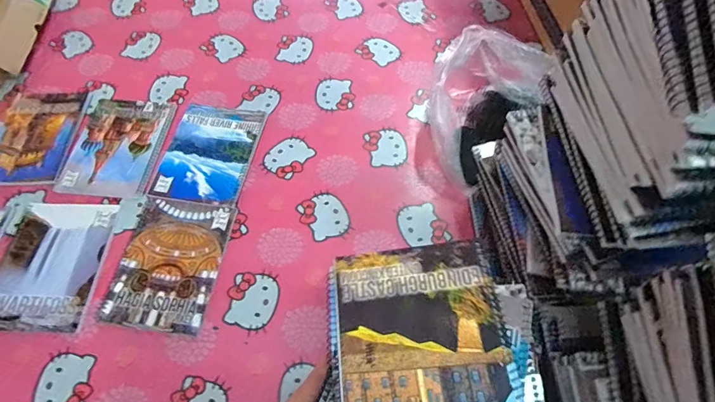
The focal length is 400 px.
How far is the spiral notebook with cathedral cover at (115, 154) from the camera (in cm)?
69.6
